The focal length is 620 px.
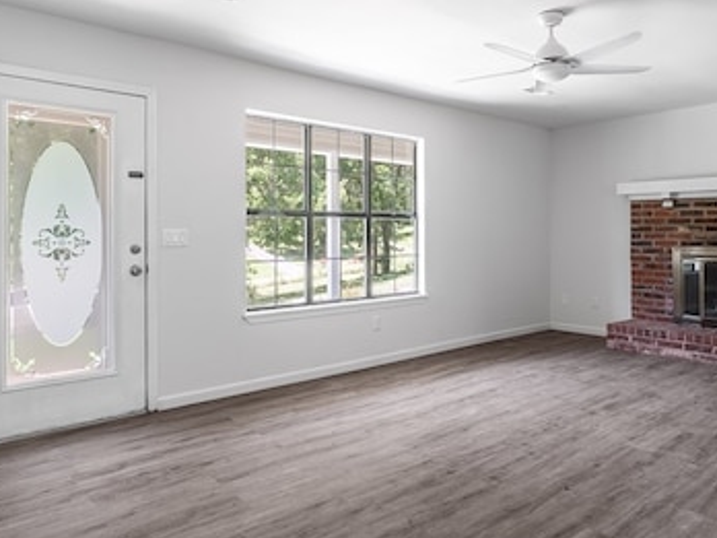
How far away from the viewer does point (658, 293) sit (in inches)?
239

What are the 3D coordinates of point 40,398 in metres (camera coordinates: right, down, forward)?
(-1.83, 0.75, 3.92)

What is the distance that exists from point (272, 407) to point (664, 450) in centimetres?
247

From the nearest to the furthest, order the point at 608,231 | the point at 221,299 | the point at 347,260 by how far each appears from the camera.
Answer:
the point at 221,299
the point at 347,260
the point at 608,231

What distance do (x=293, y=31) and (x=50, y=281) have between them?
2100mm

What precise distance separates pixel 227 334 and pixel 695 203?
450cm

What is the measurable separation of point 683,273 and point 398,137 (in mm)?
3088

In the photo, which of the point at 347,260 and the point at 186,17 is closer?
the point at 186,17

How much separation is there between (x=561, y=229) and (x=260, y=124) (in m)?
3.86

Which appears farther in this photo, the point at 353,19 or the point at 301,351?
the point at 301,351

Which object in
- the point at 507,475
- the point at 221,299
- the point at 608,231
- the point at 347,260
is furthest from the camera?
the point at 608,231

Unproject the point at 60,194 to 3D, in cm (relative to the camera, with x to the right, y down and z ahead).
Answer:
(-176, -45, 395)

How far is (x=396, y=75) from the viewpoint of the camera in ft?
16.2

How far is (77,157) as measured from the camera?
4011 mm

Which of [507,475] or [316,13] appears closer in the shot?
[507,475]

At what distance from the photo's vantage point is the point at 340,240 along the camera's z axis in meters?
5.47

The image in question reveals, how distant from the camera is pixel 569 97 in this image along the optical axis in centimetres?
545

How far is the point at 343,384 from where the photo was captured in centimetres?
493

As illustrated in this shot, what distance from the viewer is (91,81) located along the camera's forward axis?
3990mm

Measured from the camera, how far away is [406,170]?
593 cm

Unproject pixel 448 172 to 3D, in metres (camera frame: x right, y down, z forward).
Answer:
(0.91, -0.97, 6.09)

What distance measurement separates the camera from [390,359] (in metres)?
5.64

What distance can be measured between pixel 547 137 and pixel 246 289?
4.16 metres
